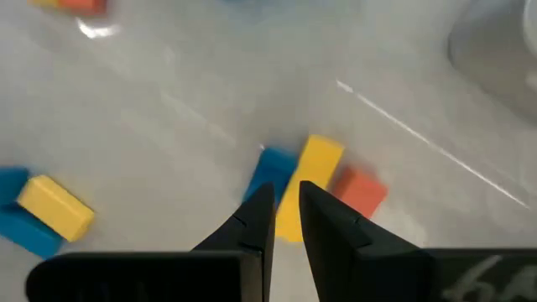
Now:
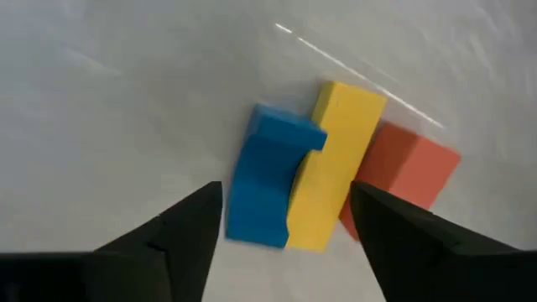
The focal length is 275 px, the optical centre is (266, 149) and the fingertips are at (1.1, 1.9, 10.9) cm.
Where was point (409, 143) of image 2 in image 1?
[352, 174]
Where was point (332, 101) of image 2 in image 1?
[307, 146]
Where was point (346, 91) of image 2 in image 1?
[318, 141]
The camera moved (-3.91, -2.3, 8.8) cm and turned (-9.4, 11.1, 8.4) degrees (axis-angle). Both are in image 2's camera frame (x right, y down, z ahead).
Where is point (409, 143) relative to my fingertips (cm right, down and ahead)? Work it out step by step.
Same point in image 1: (352, 174)
Lens distortion: small
With the camera's turn undone = (352, 174) rotated by (9.4, -11.1, -8.4) degrees = (296, 120)
Disparity in x = 296 - 409 = -113 px
Pixels from centre = 296 - 266 = 30 px
Depth = (focal length × move right - pixels from centre × move ahead) / disparity = (275 × (-3.91) - 30 × 8.8) / (-113) = (-1075.25 - 264) / (-113) = -1339.25 / (-113) = 11.9 cm
Right of the camera = (x - centre x) × depth / focal length = (409 - 266) × 11.9 / 275 = 6.2 cm
Down from the camera = (y - centre y) × depth / focal length = (143 - 149) × 11.9 / 275 = -0.3 cm
From the fingertips = (right, down, depth) - fingertips = (6.2, -0.3, 11.9) - (1.1, 1.9, 10.9) = (5.1, -2.2, 1.0) cm
Would closing now pinch that exact spot? no
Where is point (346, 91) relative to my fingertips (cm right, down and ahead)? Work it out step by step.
Same point in image 1: (318, 141)
Lens distortion: small
With the camera's turn undone = (318, 141) rotated by (9.4, -11.1, -8.4) degrees = (260, 92)
Disparity in x = 260 - 346 = -86 px
Pixels from centre = 260 - 266 = -6 px
Depth = (focal length × move right - pixels from centre × move ahead) / disparity = (275 × (-3.91) - (-6) × 8.8) / (-86) = (-1075.25 - (-52.8)) / (-86) = -1022.45 / (-86) = 11.9 cm
Right of the camera = (x - centre x) × depth / focal length = (346 - 266) × 11.9 / 275 = 3.5 cm
Down from the camera = (y - centre y) × depth / focal length = (91 - 149) × 11.9 / 275 = -2.5 cm
From the fingertips = (right, down, depth) - fingertips = (3.5, -2.5, 11.9) - (1.1, 1.9, 10.9) = (2.4, -4.4, 1.0) cm
Would closing now pinch that exact spot? no
